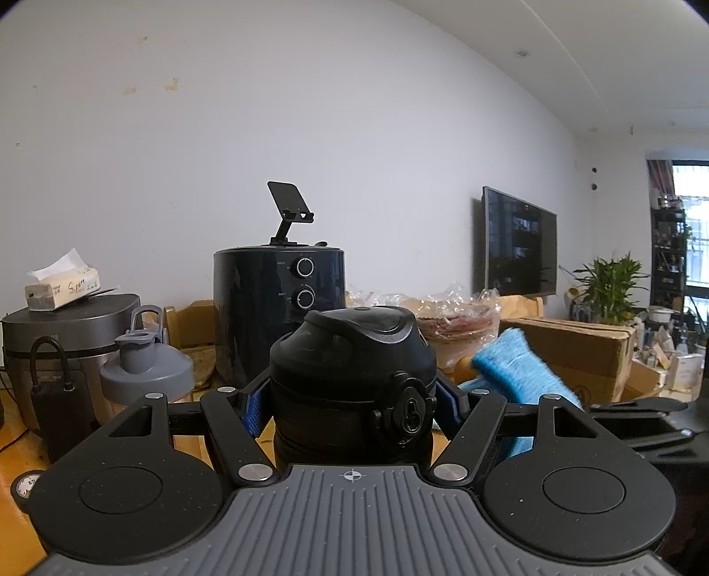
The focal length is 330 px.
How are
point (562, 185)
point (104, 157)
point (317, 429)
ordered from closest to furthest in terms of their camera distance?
point (317, 429), point (104, 157), point (562, 185)

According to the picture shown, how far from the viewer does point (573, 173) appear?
7.810 ft

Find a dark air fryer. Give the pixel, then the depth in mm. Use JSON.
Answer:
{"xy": [279, 306], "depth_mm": 569}

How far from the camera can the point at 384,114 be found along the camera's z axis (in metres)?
1.19

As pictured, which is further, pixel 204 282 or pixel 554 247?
pixel 554 247

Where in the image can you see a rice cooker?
(67,341)

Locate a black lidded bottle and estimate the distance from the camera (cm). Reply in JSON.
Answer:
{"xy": [352, 381], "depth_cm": 9.9}

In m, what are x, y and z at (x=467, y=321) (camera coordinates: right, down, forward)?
(0.236, 0.046, 0.653)

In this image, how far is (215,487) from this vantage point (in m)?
0.06

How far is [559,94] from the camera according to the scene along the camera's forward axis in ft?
5.87

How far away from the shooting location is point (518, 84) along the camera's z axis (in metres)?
1.80

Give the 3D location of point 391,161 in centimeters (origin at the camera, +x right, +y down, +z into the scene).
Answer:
(15.3, -54.4, 122.8)

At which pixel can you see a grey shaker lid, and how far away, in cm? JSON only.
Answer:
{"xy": [144, 377], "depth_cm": 22.0}

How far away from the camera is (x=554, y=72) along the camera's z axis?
1539mm

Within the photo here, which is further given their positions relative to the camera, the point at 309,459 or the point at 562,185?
the point at 562,185

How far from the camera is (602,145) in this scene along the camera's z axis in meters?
2.32

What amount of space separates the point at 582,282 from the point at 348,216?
2.25 m

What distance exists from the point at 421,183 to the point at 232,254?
39.39 inches

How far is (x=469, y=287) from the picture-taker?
156.5 cm

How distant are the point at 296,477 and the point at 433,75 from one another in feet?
5.76

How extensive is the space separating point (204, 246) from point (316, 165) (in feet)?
1.51

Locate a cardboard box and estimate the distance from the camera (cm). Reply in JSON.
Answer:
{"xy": [576, 355], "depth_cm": 42.0}

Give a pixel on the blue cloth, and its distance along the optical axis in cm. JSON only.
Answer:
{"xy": [514, 368], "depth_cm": 14.0}
